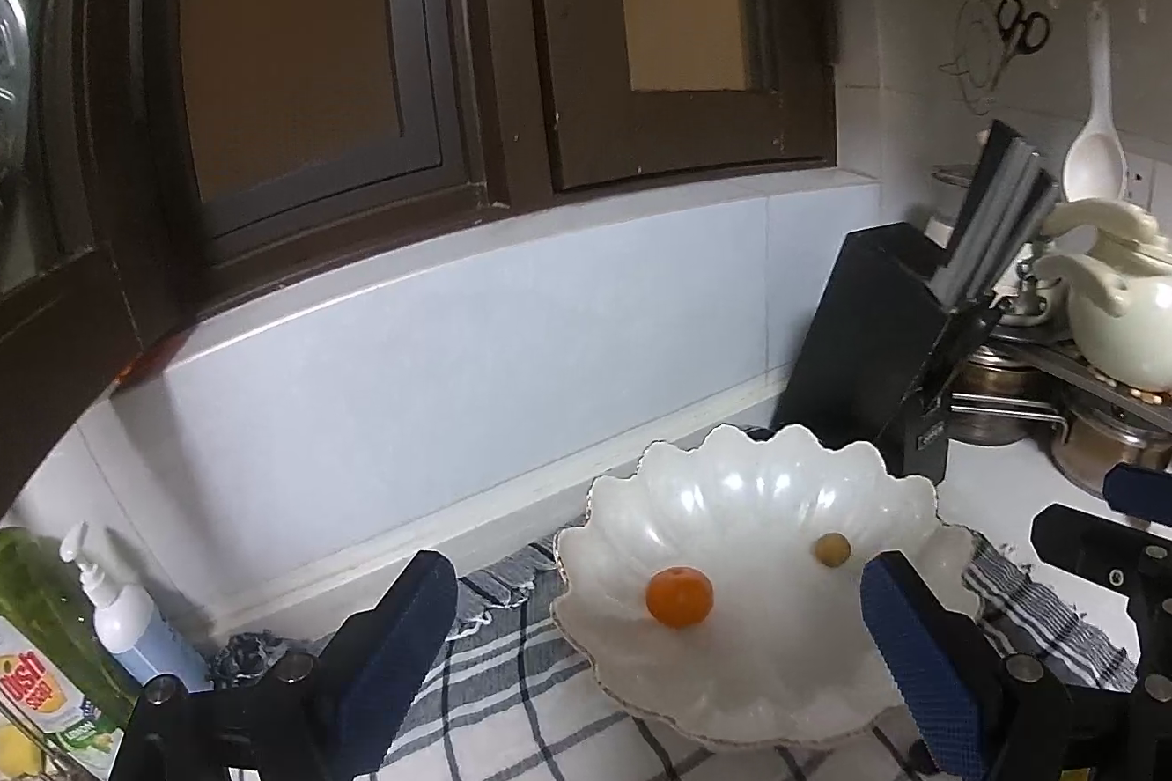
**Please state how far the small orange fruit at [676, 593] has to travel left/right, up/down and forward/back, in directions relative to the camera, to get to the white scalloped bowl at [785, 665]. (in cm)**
7.2 cm right; 4.8 cm down; 2.0 cm back

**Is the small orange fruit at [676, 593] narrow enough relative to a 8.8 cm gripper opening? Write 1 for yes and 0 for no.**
1

